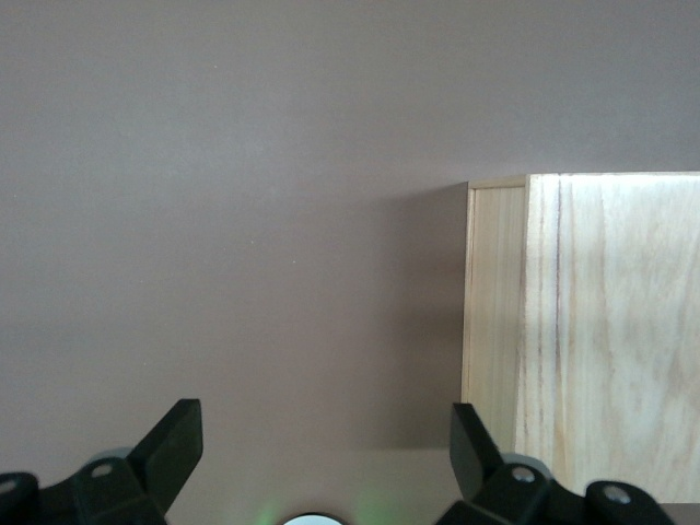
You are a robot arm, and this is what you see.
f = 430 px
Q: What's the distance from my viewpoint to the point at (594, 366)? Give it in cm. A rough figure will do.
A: 42 cm
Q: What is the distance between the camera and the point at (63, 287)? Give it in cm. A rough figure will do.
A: 62 cm
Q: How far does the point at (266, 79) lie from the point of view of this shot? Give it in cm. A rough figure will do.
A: 58 cm
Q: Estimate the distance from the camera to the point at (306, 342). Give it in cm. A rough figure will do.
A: 64 cm
